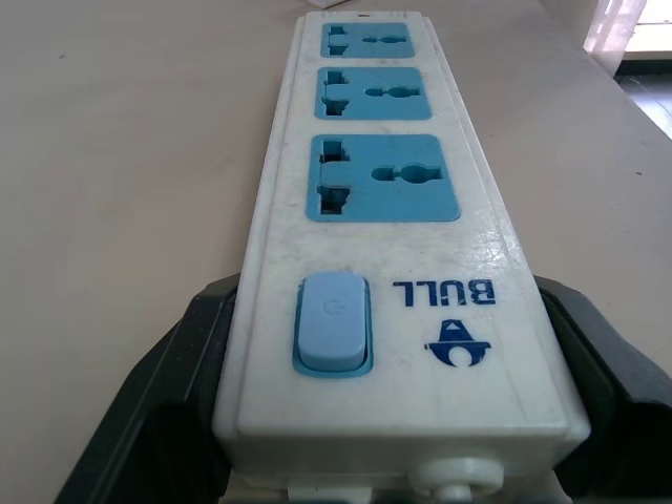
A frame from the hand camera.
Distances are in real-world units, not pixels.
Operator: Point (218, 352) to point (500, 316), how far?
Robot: About 2 inches.
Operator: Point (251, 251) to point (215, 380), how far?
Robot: About 1 inch.
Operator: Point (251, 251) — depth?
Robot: About 3 inches.
